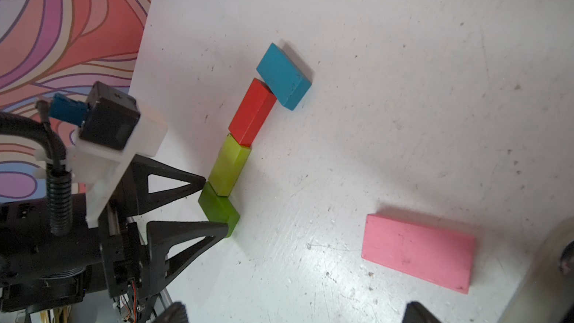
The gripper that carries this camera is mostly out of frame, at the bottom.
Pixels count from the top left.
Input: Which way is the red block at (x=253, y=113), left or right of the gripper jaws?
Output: Left, that's it.
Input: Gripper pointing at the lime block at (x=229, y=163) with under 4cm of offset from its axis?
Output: nope
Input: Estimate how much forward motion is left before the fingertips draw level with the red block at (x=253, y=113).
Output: Still 18.8cm.
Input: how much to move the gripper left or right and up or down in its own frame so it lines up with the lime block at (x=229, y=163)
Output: It's 7.8cm left and 2.3cm down in the gripper's frame.
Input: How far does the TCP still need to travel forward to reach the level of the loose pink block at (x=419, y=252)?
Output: 5.1cm in the pointing direction.
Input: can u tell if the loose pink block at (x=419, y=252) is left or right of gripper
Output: Hmm, right.
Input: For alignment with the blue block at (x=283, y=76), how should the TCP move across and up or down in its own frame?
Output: To line the gripper up with the blue block at (x=283, y=76) in its own frame, it should move 1.7cm left and 6.1cm up.
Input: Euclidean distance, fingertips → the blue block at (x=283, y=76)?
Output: I estimate 19.2cm.
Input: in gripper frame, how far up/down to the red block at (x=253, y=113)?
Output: In the gripper frame, the vertical correction needed to align with the red block at (x=253, y=113) is 2.8cm up.
